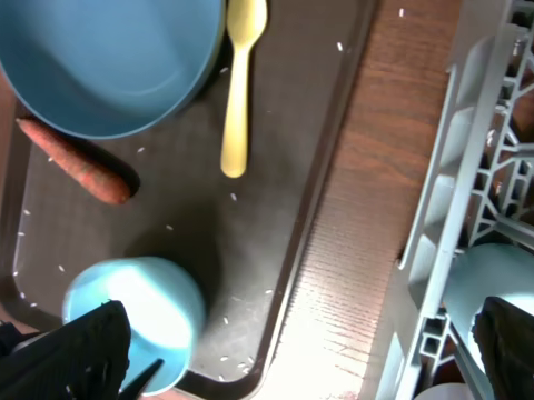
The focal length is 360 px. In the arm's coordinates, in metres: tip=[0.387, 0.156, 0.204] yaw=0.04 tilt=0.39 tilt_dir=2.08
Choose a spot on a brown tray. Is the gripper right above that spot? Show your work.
Brown tray: pixel (238, 220)
Spot straight below the gripper: (344, 220)
Error right in the picture ≈ -0.092 m
Error up in the picture ≈ -0.002 m
Picture right, in the arm's axes = (cos(yaw), sin(yaw)) = (cos(0.04), sin(0.04)) = (0.999, 0.040)
Picture up, in the arm's axes = (-sin(yaw), cos(yaw)) = (-0.040, 0.999)
Move = error right × picture right + error up × picture up = -0.092 × (0.999, 0.040) + (-0.002) × (-0.040, 0.999) = (-0.092, -0.006) m
Target = tip + move = (0.387, 0.156) + (-0.092, -0.006) = (0.295, 0.150) m
Length of the move = √((-0.092)² + (-0.006)²) = 0.092 m
Lined up (within 0.02 m)? 0.092 ≥ 0.02, so no
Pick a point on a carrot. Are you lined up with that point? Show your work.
Carrot: pixel (97, 179)
Spot straight below the gripper: (344, 220)
Error right in the picture ≈ -0.211 m
Error up in the picture ≈ 0.032 m
Picture right, in the arm's axes = (cos(yaw), sin(yaw)) = (cos(0.04), sin(0.04)) = (0.999, 0.040)
Picture up, in the arm's axes = (-sin(yaw), cos(yaw)) = (-0.040, 0.999)
Move = error right × picture right + error up × picture up = -0.211 × (0.999, 0.040) + 0.032 × (-0.040, 0.999) = (-0.212, 0.024) m
Target = tip + move = (0.387, 0.156) + (-0.212, 0.024) = (0.175, 0.180) m
Length of the move = √((-0.212)² + 0.024²) = 0.213 m
Lined up (within 0.02 m)? 0.213 ≥ 0.02, so no
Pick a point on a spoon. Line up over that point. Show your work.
Spoon: pixel (246, 21)
Spot straight below the gripper: (344, 220)
Error right in the picture ≈ -0.080 m
Error up in the picture ≈ 0.160 m
Picture right, in the arm's axes = (cos(yaw), sin(yaw)) = (cos(0.04), sin(0.04)) = (0.999, 0.040)
Picture up, in the arm's axes = (-sin(yaw), cos(yaw)) = (-0.040, 0.999)
Move = error right × picture right + error up × picture up = -0.080 × (0.999, 0.040) + 0.160 × (-0.040, 0.999) = (-0.086, 0.157) m
Target = tip + move = (0.387, 0.156) + (-0.086, 0.157) = (0.301, 0.313) m
Length of the move = √((-0.086)² + 0.157²) = 0.179 m
Already lined up (within 0.02 m)? 0.179 ≥ 0.02, so no
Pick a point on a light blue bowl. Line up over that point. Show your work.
Light blue bowl: pixel (107, 60)
Spot straight below the gripper: (344, 220)
Error right in the picture ≈ -0.214 m
Error up in the picture ≈ 0.140 m
Picture right, in the arm's axes = (cos(yaw), sin(yaw)) = (cos(0.04), sin(0.04)) = (0.999, 0.040)
Picture up, in the arm's axes = (-sin(yaw), cos(yaw)) = (-0.040, 0.999)
Move = error right × picture right + error up × picture up = -0.214 × (0.999, 0.040) + 0.140 × (-0.040, 0.999) = (-0.219, 0.131) m
Target = tip + move = (0.387, 0.156) + (-0.219, 0.131) = (0.168, 0.287) m
Length of the move = √((-0.219)² + 0.131²) = 0.255 m
Already lined up (within 0.02 m)? 0.255 ≥ 0.02, so no
